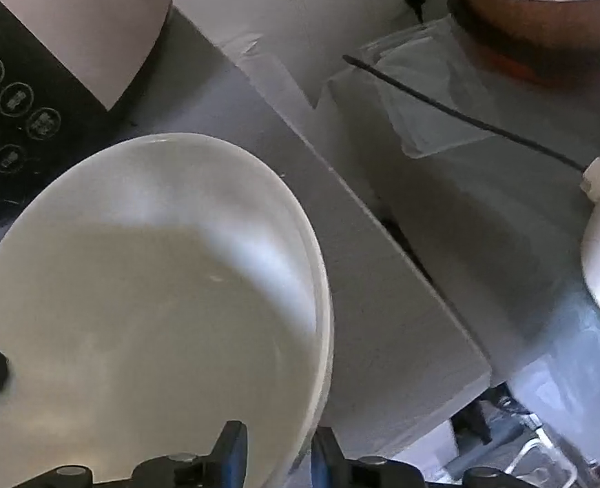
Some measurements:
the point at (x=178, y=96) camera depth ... 12.1 in
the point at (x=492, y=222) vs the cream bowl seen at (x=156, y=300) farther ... the point at (x=492, y=222)
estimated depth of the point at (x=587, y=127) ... 18.7 in
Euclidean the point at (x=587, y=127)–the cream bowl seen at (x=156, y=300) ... 18.9 in
